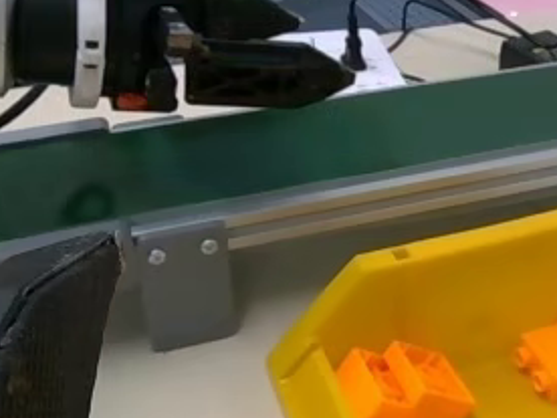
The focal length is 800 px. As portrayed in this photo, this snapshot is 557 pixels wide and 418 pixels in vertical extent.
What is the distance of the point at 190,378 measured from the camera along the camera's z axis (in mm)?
367

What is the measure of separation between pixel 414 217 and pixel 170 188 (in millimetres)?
135

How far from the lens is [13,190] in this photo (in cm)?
36.7

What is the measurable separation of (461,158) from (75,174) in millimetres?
186

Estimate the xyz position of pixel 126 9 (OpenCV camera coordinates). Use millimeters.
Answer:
(-62, -82, 324)

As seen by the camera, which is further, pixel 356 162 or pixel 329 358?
pixel 356 162

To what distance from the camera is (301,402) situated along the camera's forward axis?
31.6cm

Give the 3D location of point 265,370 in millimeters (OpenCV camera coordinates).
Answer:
(-6, 74, 369)

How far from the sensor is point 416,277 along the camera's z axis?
318mm

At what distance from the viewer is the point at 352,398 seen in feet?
1.051

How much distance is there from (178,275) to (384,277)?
0.096 m

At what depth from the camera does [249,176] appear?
0.375 m

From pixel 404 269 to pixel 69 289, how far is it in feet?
0.788

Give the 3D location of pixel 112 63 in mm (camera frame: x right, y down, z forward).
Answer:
(-69, -61, 330)

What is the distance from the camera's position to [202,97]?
0.326 metres

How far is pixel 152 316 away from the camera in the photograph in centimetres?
36.5

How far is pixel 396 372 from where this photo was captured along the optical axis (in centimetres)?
32.5

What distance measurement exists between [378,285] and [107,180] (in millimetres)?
140
